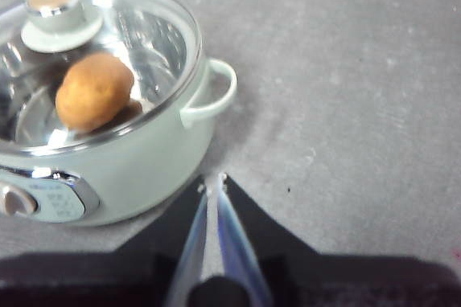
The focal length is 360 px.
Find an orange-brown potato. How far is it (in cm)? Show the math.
Location: (92, 93)
Opposite edges: (62, 121), (121, 62)
Span in the image = sqrt((121 - 62)^2 + (121 - 62)^2) = 83 px
Physical span: about 8.6 cm
Depth = focal length * physical span / span in the image = 360 * 8.6 / 83 = 37.3 cm
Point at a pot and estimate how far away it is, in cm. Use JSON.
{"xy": [44, 172], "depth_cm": 27.8}
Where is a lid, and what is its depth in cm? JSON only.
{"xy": [6, 81], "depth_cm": 37.8}
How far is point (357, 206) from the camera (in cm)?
36.5
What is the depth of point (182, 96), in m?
0.30
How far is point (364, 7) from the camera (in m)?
0.59
